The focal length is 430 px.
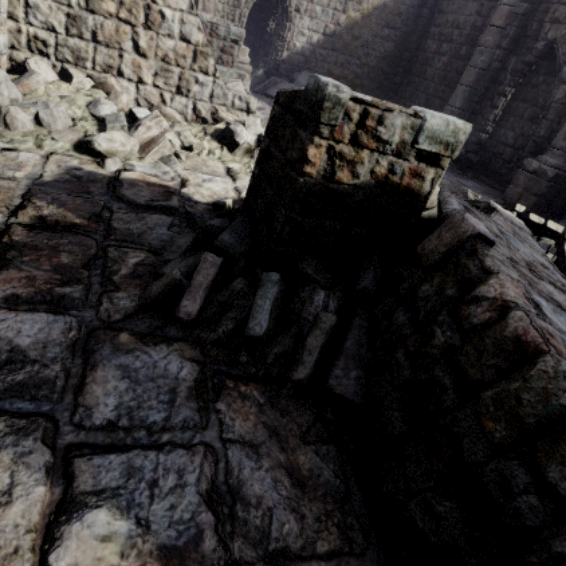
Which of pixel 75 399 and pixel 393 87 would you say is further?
pixel 393 87

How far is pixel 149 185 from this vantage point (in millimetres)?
5861

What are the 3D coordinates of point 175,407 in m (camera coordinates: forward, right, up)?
(2.93, -0.76, -0.84)

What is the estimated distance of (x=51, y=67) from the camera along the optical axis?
7.19 m

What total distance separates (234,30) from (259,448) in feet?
38.6

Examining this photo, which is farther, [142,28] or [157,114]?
[142,28]

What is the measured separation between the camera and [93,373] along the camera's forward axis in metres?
2.89

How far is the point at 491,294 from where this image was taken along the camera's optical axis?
2.80m

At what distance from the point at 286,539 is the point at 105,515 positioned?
99 cm

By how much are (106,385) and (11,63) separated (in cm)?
728

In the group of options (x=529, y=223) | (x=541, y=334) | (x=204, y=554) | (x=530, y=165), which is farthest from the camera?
(x=530, y=165)

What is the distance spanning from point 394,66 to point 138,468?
20321mm

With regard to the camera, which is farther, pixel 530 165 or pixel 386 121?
pixel 530 165

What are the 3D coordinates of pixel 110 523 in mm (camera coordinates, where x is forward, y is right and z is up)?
(2205, -898, -1226)

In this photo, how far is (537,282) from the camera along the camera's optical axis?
323 cm

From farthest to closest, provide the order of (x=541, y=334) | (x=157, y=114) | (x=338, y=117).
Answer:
1. (x=157, y=114)
2. (x=338, y=117)
3. (x=541, y=334)

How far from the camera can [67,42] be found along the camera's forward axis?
7.03 m

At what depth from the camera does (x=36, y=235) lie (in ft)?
13.0

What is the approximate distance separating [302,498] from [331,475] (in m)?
0.30

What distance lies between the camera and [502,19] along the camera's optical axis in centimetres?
1374

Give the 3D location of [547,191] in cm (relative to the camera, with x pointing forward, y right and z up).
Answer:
(1174, 663, 241)

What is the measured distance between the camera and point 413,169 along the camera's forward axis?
382 centimetres

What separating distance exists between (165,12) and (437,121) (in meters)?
6.09
